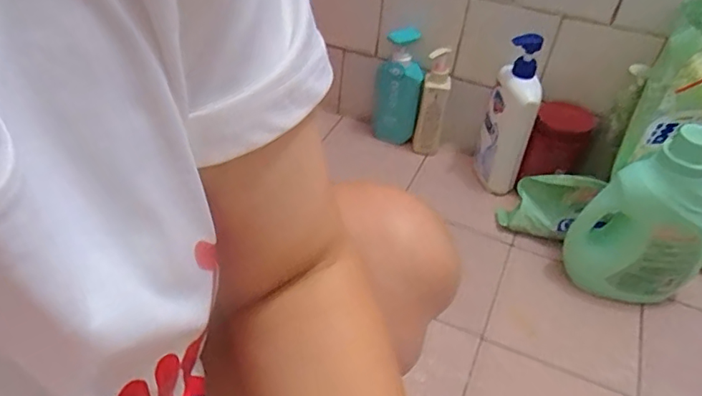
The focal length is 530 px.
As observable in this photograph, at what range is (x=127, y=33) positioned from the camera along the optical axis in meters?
0.170

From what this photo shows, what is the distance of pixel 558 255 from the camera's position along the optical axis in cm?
80.6

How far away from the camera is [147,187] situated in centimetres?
18.6

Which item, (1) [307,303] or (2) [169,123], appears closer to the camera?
(2) [169,123]

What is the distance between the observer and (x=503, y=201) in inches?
35.77

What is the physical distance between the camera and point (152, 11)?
0.172 metres

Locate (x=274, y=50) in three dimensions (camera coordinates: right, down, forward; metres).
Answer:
(-0.032, -0.062, 0.223)

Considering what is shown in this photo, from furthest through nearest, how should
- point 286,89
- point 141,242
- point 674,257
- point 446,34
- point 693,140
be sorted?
point 446,34 → point 674,257 → point 693,140 → point 286,89 → point 141,242

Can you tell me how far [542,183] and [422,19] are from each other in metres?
0.325

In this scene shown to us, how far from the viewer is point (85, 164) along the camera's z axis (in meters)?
0.166

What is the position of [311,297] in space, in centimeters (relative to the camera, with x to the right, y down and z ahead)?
(-2.1, 5.2, 27.8)

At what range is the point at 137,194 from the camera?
18.3 cm

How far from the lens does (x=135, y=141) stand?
0.590 ft

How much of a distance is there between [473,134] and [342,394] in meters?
0.786

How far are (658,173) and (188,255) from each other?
62.3 centimetres

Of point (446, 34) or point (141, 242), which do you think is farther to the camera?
point (446, 34)

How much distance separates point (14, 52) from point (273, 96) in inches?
3.84

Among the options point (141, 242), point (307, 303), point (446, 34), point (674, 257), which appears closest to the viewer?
point (141, 242)

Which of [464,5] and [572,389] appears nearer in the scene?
[572,389]

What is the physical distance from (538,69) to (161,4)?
0.733 metres

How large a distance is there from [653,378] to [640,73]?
0.401m

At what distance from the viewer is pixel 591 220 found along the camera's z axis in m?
0.744

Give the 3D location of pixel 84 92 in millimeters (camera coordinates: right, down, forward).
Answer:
(-84, -33, 164)
